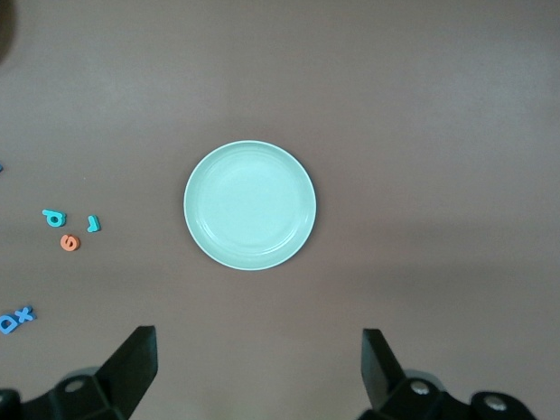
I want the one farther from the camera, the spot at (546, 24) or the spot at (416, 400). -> The spot at (546, 24)
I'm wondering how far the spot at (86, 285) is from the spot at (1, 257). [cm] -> Around 14.3 cm
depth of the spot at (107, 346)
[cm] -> Around 60.4 cm
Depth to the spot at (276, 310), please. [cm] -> Around 58.5 cm
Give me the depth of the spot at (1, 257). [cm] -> Around 57.6 cm
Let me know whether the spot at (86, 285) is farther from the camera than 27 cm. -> Yes
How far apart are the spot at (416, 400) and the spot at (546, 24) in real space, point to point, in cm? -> Around 62.2 cm
